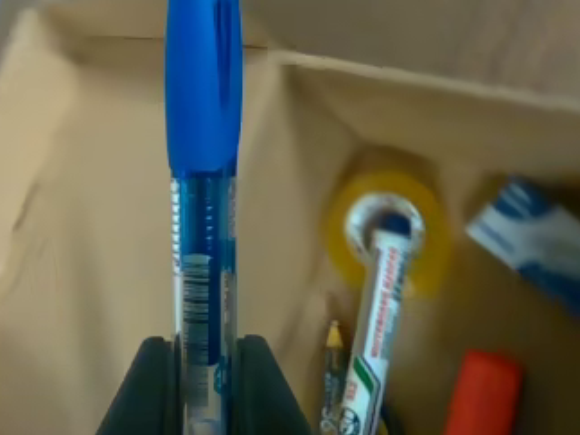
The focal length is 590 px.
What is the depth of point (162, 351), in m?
0.086
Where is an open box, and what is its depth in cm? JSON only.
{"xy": [51, 248], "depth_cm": 27.3}
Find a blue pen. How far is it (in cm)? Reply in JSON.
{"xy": [205, 49], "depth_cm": 8.1}
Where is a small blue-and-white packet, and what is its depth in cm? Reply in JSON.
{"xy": [550, 247], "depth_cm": 22.4}
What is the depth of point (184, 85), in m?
0.083
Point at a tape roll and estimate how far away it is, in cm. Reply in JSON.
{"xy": [345, 207], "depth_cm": 26.8}
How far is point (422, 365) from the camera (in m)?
0.251
